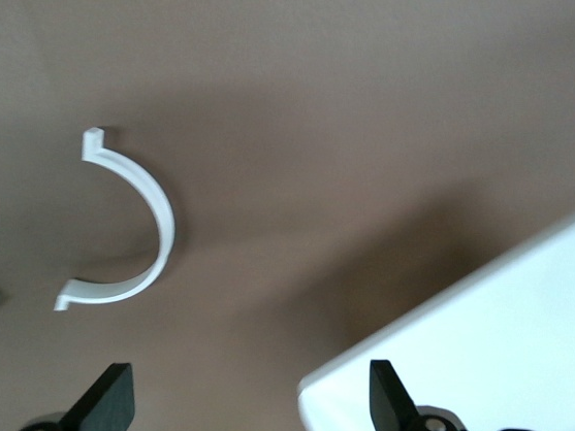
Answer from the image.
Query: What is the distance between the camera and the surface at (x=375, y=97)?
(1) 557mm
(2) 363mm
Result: 2
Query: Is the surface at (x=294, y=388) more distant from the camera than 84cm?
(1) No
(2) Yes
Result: 1
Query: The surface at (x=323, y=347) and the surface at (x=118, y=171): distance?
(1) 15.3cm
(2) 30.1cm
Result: 2
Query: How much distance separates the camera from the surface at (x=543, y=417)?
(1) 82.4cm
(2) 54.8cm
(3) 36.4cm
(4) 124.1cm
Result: 3
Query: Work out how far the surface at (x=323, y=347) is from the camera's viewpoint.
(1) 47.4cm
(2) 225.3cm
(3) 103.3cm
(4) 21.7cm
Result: 1
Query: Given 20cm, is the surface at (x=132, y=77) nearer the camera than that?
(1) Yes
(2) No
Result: 2
